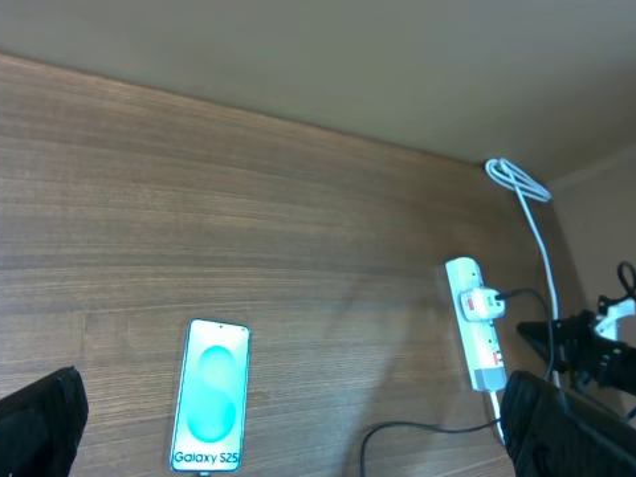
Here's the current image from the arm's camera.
Input: need distance the spot at (255, 188) to the spot at (72, 157)
[1] 6 cm
[2] 21 cm
[3] 9 cm
[4] 14 cm
Output: 2
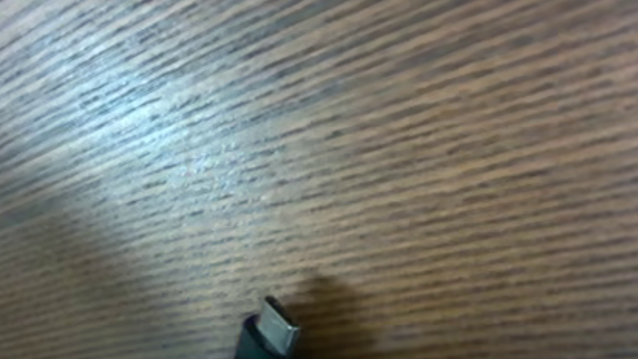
Input: need distance the spot at (135, 110) to the spot at (516, 119)
[1] 6 cm
[2] 11 cm
[3] 4 cm
Output: 1
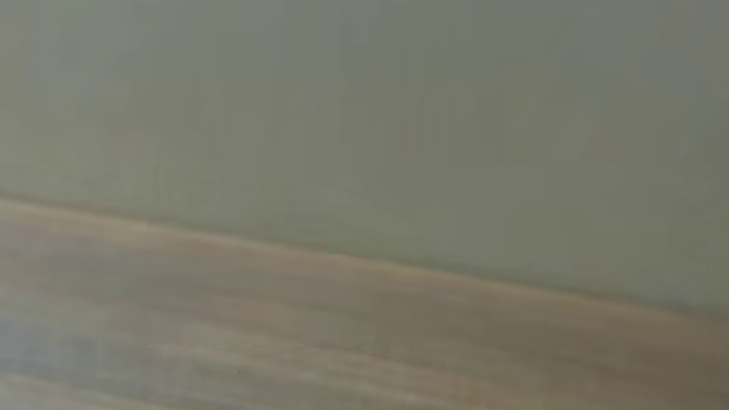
Input: need distance the spot at (659, 100) to the spot at (529, 402)
[1] 14 cm
[2] 21 cm
[3] 7 cm
[4] 10 cm
Output: 2
